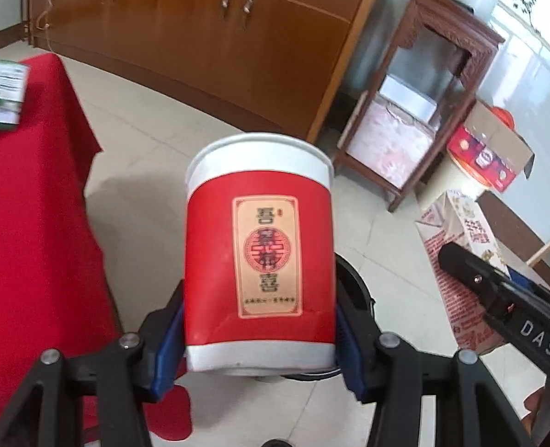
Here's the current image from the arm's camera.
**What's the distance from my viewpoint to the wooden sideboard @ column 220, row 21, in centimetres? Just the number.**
78.1

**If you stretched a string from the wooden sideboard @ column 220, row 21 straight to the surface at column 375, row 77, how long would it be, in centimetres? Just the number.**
56.3

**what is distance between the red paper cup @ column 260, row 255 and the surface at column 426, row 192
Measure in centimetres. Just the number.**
120.0

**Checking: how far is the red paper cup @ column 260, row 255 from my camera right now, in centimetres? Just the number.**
8.6

